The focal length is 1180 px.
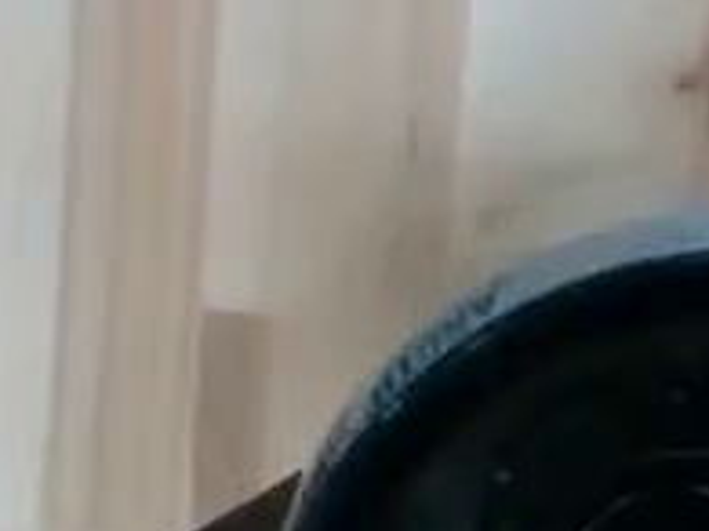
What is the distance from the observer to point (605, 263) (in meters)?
0.07

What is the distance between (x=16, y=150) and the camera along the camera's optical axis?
0.745 feet

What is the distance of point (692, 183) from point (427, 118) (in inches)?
1.92

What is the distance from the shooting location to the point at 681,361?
67mm

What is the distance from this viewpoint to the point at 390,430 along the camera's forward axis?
70mm

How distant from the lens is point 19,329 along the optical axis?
230 mm

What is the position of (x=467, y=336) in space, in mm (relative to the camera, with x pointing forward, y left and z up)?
(68, -7, -4)

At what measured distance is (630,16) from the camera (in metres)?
0.21

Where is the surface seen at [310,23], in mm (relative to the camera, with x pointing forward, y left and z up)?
(216, 6, 42)

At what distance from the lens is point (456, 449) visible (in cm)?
7.0

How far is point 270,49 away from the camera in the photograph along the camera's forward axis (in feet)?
0.71

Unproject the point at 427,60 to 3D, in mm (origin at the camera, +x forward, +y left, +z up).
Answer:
(213, -14, 36)

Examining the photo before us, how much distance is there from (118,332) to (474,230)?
6.8 cm

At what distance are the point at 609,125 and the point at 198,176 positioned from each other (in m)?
0.07

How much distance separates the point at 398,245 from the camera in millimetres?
217
